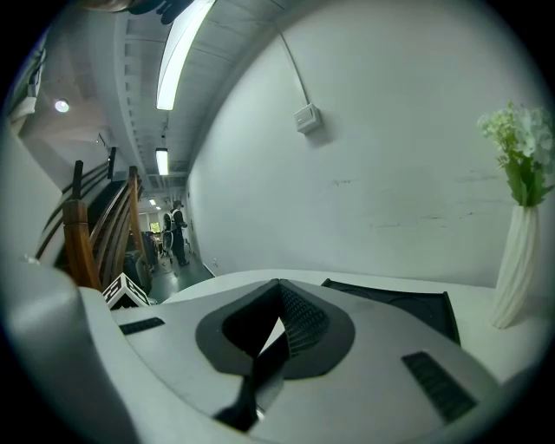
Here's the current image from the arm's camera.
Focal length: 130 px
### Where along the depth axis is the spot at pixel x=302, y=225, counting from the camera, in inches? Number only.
22.1

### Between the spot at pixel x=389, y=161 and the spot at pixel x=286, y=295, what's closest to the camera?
spot at pixel x=286, y=295

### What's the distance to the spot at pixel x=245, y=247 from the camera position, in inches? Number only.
38.9

